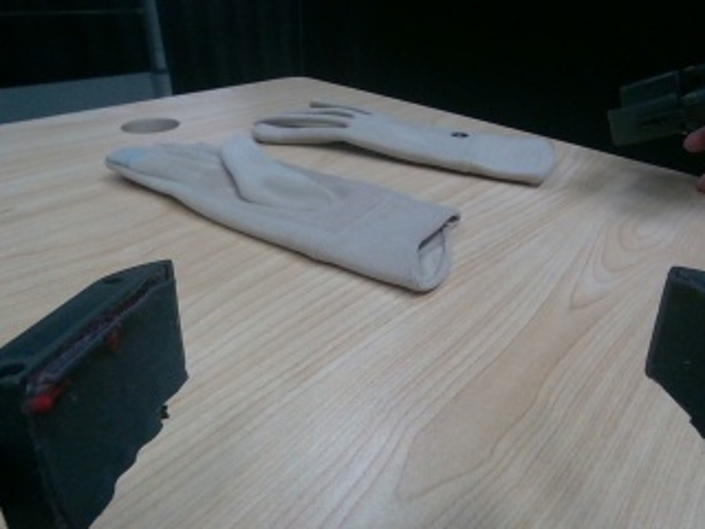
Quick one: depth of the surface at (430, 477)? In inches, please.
roughly 5.7 inches
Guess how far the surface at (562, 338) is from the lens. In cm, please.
roughly 20.0 centimetres
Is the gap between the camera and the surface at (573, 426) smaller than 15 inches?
yes
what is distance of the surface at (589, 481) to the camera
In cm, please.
roughly 14.3 centimetres
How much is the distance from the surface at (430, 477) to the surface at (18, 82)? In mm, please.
roughly 1369 millimetres
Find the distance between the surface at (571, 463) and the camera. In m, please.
roughly 0.149 metres
